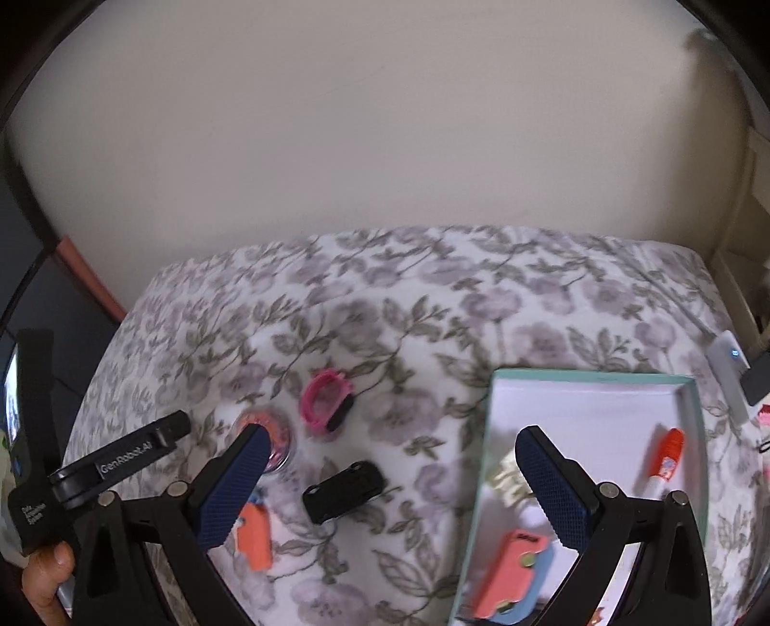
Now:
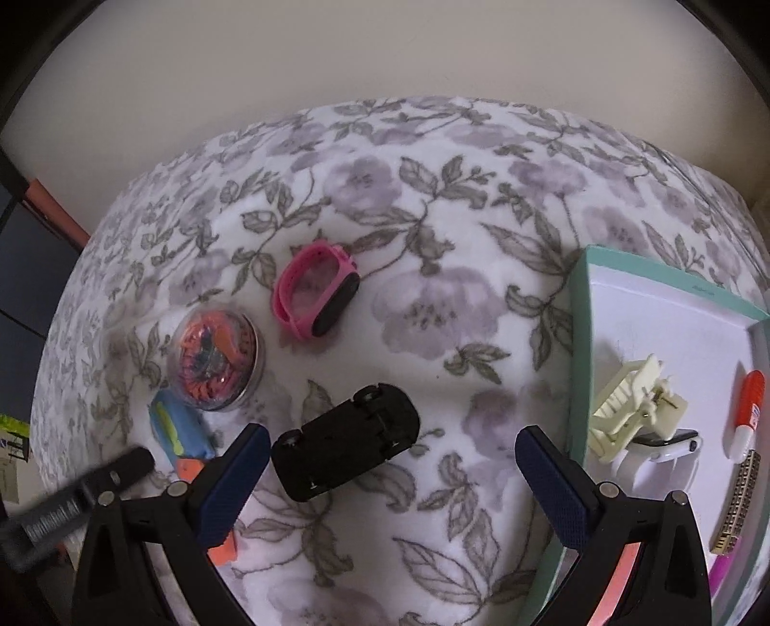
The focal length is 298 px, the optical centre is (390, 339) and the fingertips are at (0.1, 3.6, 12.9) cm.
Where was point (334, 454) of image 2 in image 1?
[337, 498]
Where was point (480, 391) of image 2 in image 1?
[425, 464]
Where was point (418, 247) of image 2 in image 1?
[392, 374]
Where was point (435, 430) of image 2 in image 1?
[397, 487]
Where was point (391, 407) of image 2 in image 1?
[369, 472]
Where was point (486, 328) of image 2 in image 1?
[431, 427]
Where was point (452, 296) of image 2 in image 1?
[410, 407]
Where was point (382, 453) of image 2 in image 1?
[363, 497]
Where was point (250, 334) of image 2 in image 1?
[287, 428]
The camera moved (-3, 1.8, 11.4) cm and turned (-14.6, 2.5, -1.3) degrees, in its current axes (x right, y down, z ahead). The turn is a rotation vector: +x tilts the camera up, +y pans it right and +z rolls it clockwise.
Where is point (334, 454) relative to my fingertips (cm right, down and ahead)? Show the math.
Same point in image 1: (337, 498)
Lens distortion: too large to triangulate
Depth by eye ≈ 12.6 cm
Right of the camera ≈ -2.5 cm
Down from the camera ≈ 5.2 cm
Offset = (right, down, depth) - fingertips = (-2.5, 5.2, 12.6) - (0.1, 3.6, 12.9) = (-2.6, 1.6, -0.3) cm
Would closing now pinch that exact spot? maybe
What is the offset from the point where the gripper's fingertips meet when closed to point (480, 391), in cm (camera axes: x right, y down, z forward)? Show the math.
Same point in image 1: (425, 464)
Lens distortion: small
With the camera's turn undone = (425, 464) rotated by (14.6, -2.5, 1.3) degrees = (408, 382)
Shift in x = 408 - 480 = -72 px
Pixels from centre = 408 - 390 = 18 px
Depth = (focal length · move right - pixels from centre · move ahead) / shift = (298 · (-3) - 18 · 11.4) / (-72) = (-894 - 205.2) / (-72) = -1099.2 / (-72) = 15.3 cm
Right of the camera ≈ 4.8 cm
Down from the camera ≈ 2.8 cm
Offset = (right, down, depth) - fingertips = (4.8, 2.8, 15.3) - (0.1, 3.6, 12.9) = (4.7, -0.8, 2.4) cm
Would closing now pinch that exact spot? no
